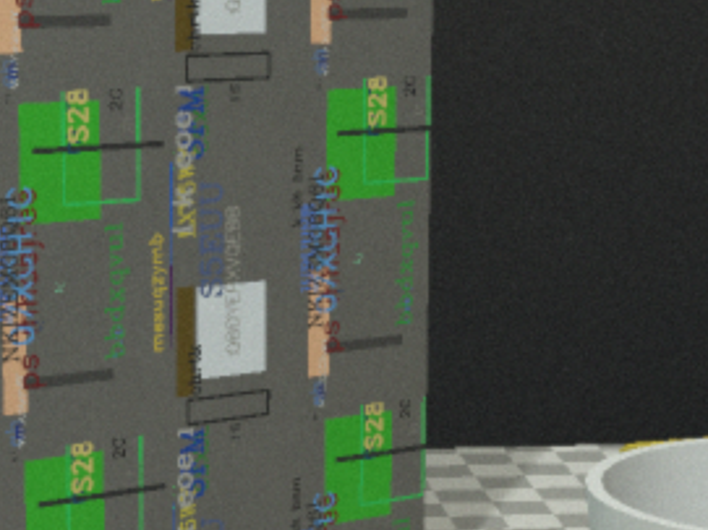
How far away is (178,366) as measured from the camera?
2.431 feet

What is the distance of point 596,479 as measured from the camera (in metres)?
0.495

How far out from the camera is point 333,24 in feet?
2.474

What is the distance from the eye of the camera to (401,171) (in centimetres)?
77.5
